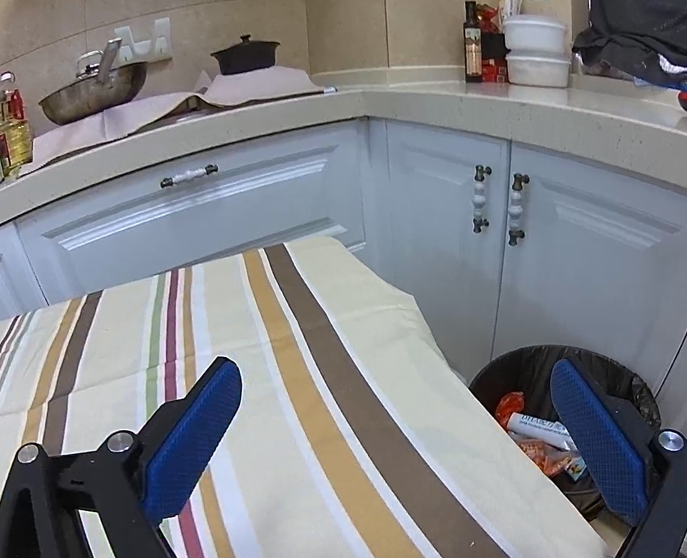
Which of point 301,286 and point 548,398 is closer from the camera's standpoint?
point 301,286

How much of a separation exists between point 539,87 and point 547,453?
0.853 meters

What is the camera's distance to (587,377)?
89 millimetres

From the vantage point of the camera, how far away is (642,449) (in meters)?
0.059

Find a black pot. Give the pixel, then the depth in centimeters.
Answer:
(245,54), 85.5 centimeters

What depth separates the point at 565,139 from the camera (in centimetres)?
40.3

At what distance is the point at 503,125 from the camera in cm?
48.4

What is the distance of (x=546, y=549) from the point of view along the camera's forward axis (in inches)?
6.07

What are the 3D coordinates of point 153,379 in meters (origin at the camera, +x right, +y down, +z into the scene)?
(-0.182, 0.095, 0.323)

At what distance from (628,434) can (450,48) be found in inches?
43.95

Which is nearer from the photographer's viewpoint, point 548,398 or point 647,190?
point 647,190

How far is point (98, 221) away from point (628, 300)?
90.8 centimetres

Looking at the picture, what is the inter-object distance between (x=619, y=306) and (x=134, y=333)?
627mm

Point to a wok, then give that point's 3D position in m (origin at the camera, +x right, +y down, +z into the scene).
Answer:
(93, 93), at (-0.585, -0.395, 0.654)

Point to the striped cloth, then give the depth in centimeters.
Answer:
(285, 413), 28.0 centimeters

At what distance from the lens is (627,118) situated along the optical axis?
1.065ft

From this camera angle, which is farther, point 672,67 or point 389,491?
point 672,67

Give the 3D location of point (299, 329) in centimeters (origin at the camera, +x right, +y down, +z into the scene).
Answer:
(-4.3, 4.9, 36.9)

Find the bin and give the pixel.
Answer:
[632, 394]

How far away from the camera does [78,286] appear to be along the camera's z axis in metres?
0.652

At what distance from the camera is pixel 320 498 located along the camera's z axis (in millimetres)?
214
